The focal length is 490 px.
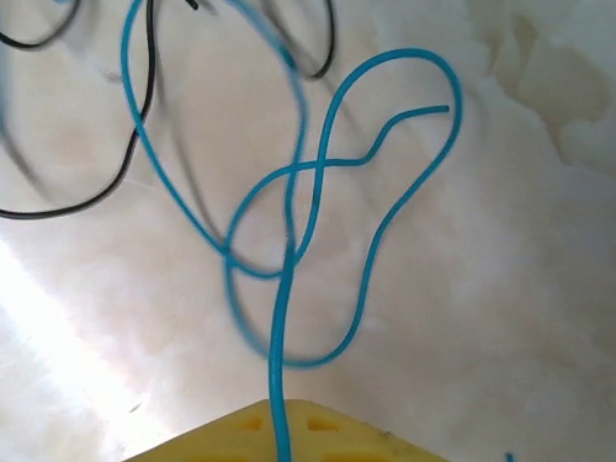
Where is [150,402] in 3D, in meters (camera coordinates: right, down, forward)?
(-0.044, 0.048, 0.133)

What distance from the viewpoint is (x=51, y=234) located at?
0.131m

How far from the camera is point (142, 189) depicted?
5.27 inches

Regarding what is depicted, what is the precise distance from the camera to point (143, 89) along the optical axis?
5.28 inches

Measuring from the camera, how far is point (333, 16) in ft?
0.461

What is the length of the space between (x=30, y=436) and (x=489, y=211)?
14.6cm

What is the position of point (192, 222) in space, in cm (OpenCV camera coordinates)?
(-3.3, -0.2, 13.5)

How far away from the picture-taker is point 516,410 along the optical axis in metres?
0.146

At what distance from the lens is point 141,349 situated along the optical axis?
133 mm

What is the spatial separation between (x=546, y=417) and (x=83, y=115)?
0.161 meters

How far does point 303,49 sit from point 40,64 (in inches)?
2.90

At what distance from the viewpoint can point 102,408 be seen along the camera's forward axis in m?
0.132

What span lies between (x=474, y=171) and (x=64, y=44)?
122 millimetres

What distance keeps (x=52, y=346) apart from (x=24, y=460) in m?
0.033

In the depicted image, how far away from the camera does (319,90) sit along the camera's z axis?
5.50 inches

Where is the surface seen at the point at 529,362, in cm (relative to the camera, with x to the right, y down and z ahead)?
(6.6, 3.9, 14.6)

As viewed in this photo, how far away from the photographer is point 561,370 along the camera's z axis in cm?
14.7

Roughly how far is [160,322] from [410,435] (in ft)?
0.262
